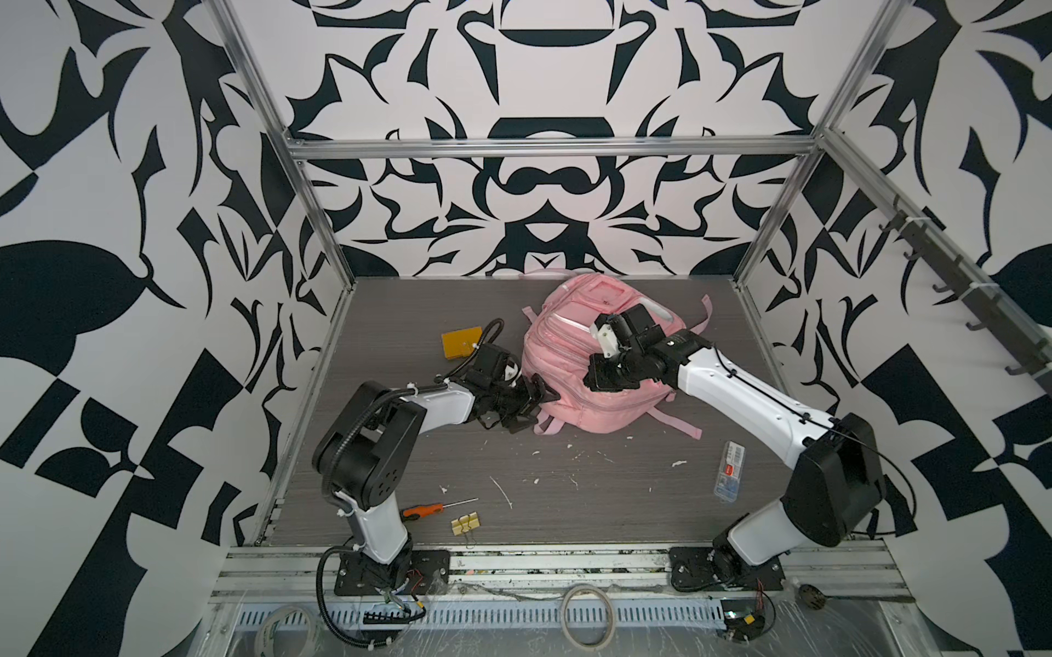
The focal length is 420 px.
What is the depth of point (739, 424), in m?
0.53
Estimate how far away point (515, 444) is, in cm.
91.7
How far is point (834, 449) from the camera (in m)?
0.49
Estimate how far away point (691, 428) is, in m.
0.93
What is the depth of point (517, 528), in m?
0.81
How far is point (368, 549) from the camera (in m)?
0.62
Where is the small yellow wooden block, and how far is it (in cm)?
(461, 525), 78.6 cm
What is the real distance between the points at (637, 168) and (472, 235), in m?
0.47
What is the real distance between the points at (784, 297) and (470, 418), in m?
0.89
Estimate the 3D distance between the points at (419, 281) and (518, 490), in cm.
69.7
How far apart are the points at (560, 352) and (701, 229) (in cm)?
60.0
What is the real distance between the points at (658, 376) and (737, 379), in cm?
10.8
